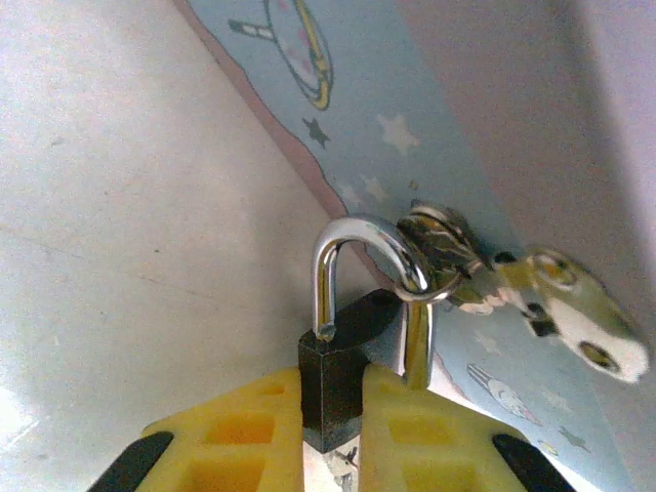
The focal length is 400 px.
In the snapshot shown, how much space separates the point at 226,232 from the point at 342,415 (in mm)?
50

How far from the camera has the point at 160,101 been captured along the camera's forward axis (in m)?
0.08

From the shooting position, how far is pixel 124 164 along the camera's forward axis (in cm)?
8.2

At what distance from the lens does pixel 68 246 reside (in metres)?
0.08

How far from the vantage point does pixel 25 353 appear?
3.15 inches

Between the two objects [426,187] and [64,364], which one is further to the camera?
[64,364]

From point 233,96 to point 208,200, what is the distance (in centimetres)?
2.3

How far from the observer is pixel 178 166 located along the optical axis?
0.09 m

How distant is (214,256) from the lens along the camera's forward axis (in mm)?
93

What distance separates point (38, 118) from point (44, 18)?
1.8 cm

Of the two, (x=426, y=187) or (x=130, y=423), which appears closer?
(x=426, y=187)

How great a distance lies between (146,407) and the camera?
92 mm

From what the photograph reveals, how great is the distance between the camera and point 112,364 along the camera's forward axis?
0.286 feet

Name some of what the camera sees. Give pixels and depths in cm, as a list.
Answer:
- padlock [333, 383]: 8.7 cm

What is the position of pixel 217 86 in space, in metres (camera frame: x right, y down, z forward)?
(-0.023, -0.034, 0.086)

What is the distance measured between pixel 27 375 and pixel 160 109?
61mm

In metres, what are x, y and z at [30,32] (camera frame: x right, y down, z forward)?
(-0.053, -0.038, 0.072)
